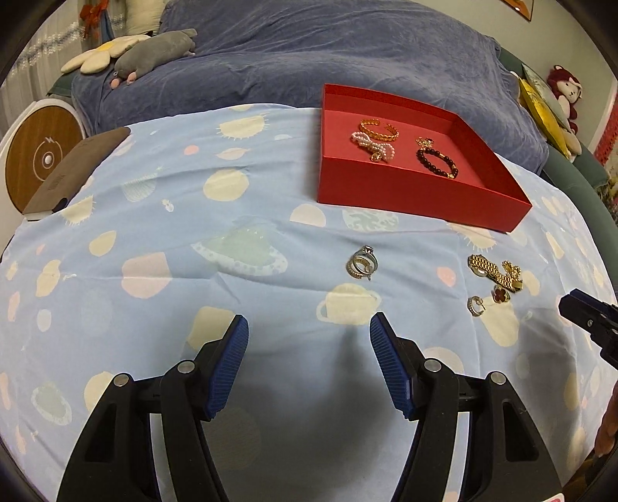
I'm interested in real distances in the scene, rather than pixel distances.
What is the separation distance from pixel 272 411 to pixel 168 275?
0.12 m

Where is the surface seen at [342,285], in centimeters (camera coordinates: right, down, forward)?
(2.2, 1.8, 16.1)

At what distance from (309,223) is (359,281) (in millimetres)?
62

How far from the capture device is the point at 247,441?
0.10 meters

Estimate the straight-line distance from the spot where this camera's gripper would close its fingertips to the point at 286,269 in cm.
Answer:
4.5

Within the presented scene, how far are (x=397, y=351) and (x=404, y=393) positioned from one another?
0.02 metres

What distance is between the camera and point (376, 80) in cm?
60.3

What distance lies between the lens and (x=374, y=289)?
0.534ft

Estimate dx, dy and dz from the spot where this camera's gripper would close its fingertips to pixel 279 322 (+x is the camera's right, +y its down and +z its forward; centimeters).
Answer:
(-1.8, 0.4, 1.2)

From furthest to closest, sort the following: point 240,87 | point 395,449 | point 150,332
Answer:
point 240,87, point 150,332, point 395,449

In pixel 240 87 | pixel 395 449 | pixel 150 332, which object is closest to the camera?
pixel 395 449

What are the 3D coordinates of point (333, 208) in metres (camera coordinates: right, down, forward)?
(0.020, -0.044, 0.202)

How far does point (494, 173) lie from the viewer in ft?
0.77

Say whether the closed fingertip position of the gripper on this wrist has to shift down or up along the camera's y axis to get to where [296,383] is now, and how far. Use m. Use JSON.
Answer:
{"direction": "down", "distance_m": 0.036}

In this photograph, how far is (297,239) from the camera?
0.584 ft

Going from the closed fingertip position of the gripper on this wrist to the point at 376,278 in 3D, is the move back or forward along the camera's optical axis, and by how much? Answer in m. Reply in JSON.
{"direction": "forward", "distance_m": 0.037}

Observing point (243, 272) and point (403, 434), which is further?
point (243, 272)

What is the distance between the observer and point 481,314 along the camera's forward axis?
157mm

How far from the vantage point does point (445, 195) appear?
0.19 m

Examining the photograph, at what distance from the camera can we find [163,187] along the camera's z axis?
0.666 feet

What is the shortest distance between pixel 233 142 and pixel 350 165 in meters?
0.17

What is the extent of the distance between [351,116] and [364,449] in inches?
15.91

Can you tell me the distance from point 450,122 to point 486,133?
62.3 centimetres

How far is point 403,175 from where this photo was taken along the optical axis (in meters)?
0.17

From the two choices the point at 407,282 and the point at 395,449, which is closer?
the point at 395,449

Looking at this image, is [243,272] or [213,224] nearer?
[243,272]

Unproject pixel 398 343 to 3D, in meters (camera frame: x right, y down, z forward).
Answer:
(0.036, 0.034, 0.089)
